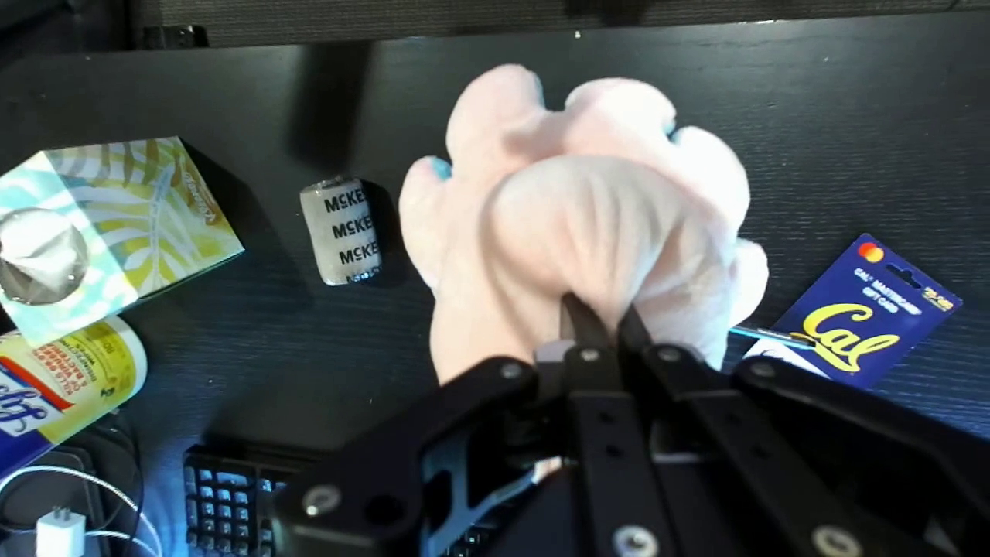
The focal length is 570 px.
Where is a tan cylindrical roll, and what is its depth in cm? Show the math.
Position in the image: (341, 231)
Edge pixels: (329, 179), (356, 282)
Size in pixels = sqrt((356 - 329)^2 + (282 - 179)^2) = 106 px
Real size: about 8.4 cm
Depth = focal length * real size / size in pixels = 570 * 8.4 / 106 = 45.2 cm
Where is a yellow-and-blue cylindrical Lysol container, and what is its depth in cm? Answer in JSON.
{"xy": [69, 387], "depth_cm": 49.0}
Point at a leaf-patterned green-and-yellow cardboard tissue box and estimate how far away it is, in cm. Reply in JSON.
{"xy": [124, 231], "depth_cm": 40.5}
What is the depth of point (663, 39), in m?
0.409
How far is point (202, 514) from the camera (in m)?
0.586
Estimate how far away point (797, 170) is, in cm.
41.9
